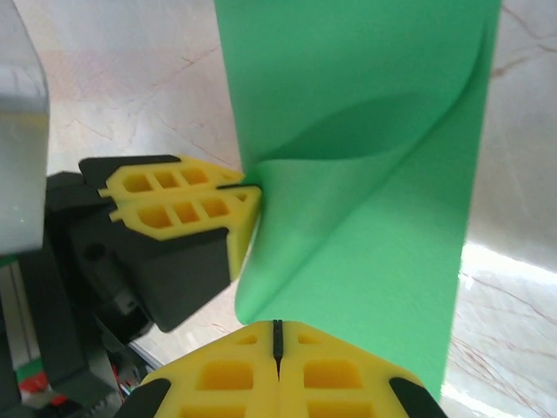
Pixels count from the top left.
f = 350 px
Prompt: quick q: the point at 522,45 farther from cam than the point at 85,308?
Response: No.

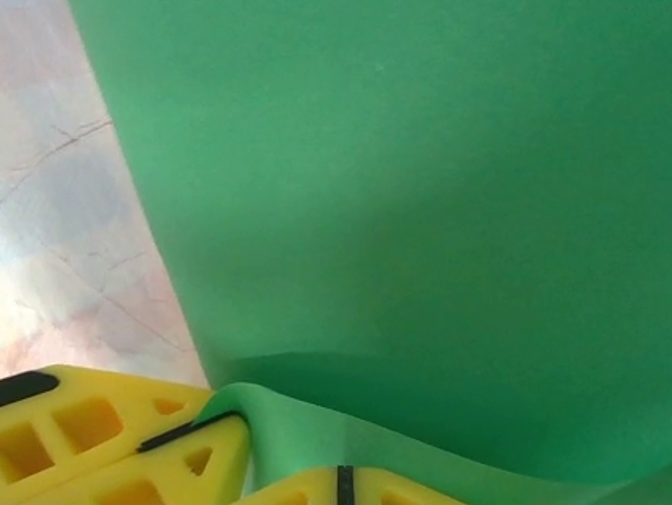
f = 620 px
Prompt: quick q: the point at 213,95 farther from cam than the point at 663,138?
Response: Yes.

